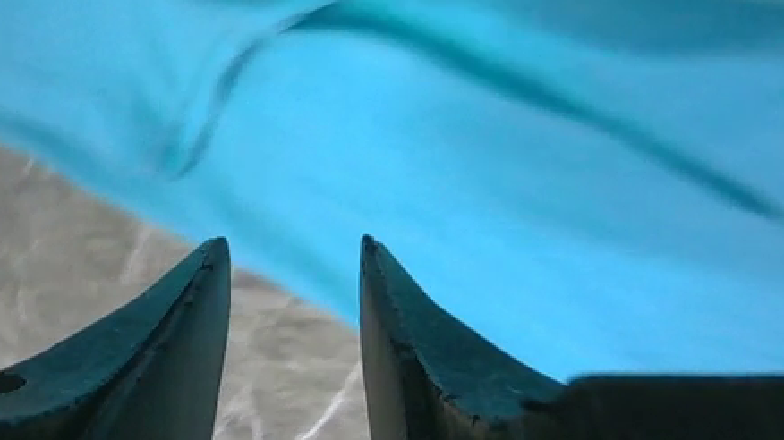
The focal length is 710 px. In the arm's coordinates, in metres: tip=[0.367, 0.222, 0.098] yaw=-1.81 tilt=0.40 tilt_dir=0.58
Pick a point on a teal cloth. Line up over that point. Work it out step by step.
Teal cloth: at (507, 9)
Going straight down, the gripper lands at: (379, 87)
Gap right in the picture: about 0.033 m
Gap up in the picture: about 0.028 m
Picture right, in the arm's axes = (cos(yaw), sin(yaw)) = (cos(-1.81), sin(-1.81)) = (-0.237, -0.972)
Picture up, in the arm's axes = (-sin(yaw), cos(yaw)) = (0.972, -0.237)
Move = gap right * picture right + gap up * picture up = 0.033 * (-0.237, -0.972) + 0.028 * (0.972, -0.237) = (0.019, -0.039) m
New position = tip + move = (0.367, 0.222) + (0.019, -0.039) = (0.386, 0.183) m
Distance to move = sqrt(0.019^2 + (-0.039)^2) = 0.043 m
Lined up before the move (within 0.02 m)? 0.043 >= 0.02, so no
